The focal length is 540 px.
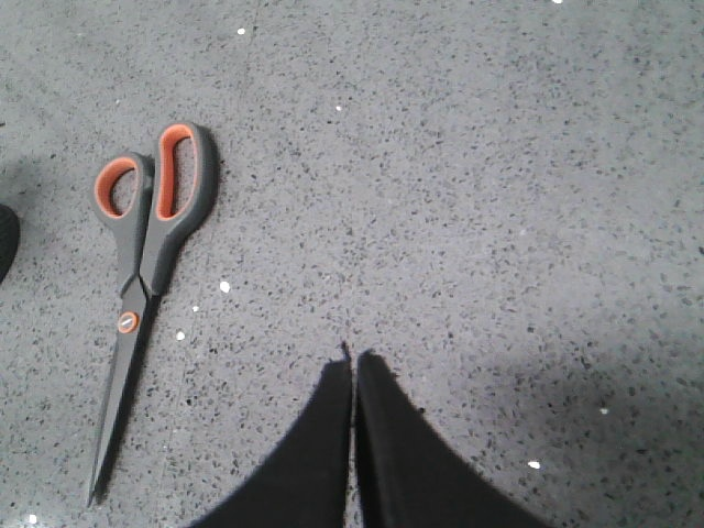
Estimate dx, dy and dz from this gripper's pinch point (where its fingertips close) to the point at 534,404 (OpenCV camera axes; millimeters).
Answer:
(65, 24, 81)

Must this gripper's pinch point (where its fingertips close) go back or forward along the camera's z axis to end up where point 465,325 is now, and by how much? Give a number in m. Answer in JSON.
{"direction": "forward", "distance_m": 0.102}

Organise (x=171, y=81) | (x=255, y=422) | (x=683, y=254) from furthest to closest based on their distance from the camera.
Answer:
(x=171, y=81)
(x=255, y=422)
(x=683, y=254)

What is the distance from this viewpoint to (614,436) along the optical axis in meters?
0.186

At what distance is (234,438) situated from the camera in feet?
0.762

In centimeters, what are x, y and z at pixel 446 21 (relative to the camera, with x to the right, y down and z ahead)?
(4.9, -12.6, 29.6)

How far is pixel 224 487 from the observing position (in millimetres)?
225

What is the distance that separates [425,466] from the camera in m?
0.073

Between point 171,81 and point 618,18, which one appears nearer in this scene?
point 618,18

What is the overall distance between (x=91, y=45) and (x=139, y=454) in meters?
0.308

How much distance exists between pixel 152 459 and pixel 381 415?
192mm

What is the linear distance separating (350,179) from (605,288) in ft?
0.417

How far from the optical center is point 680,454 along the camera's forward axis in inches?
6.99

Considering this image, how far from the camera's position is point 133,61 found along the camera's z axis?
0.378m

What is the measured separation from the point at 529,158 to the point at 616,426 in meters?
0.116

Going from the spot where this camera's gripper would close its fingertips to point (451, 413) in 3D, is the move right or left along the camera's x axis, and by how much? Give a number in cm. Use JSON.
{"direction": "right", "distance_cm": 3.6}

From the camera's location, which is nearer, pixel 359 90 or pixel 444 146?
pixel 444 146

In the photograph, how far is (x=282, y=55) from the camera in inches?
12.93

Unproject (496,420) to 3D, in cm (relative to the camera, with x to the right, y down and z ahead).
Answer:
(5.2, 6.2, 20.1)

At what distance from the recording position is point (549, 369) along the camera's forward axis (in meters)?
0.202

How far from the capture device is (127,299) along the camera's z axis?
275 mm

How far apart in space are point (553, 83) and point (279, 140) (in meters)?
0.143

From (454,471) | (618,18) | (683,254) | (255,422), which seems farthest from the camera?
(618,18)

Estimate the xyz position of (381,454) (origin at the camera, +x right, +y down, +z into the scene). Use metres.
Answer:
(0.004, 0.029, 0.077)

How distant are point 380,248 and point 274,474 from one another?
17.9 cm

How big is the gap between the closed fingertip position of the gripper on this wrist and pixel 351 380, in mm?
17

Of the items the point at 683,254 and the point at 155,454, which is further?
the point at 155,454
